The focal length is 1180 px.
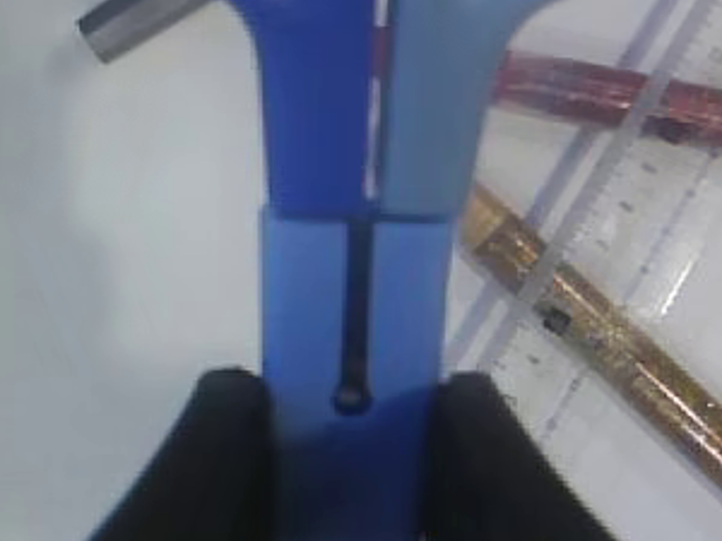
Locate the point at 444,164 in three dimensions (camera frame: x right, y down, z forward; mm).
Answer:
(8, -10, 108)

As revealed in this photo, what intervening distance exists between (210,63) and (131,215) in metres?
0.040

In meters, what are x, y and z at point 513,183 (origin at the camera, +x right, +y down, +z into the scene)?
(0.035, -0.020, 0.273)

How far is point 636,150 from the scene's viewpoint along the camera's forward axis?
0.898 feet

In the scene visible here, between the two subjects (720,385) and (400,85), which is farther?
(720,385)

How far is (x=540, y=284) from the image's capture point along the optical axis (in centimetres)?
26.9

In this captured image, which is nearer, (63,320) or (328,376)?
(328,376)

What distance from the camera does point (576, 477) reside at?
0.277 meters

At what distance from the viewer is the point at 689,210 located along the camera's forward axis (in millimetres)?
275

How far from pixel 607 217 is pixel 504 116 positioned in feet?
0.108

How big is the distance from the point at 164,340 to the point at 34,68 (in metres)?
0.071

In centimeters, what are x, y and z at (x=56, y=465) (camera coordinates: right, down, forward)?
(-7.0, 4.4, 27.5)

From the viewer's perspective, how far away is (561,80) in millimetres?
272

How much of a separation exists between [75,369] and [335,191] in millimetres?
182

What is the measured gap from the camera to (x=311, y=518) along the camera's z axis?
0.121 m

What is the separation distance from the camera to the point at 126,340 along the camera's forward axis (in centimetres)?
27.4

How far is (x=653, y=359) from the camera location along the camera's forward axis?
0.266m

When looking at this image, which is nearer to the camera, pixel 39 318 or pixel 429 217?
pixel 429 217

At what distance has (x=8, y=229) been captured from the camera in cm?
27.4

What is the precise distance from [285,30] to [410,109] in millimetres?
13
